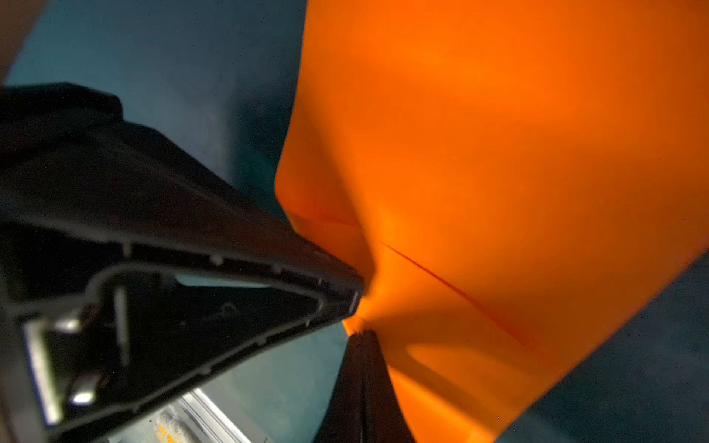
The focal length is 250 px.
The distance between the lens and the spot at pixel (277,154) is 9.2 cm.
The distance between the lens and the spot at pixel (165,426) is 24.0 cm.
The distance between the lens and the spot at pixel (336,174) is 8.2 cm.
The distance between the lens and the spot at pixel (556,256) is 6.0 cm.
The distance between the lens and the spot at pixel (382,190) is 7.6 cm.
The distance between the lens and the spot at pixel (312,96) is 7.7 cm.
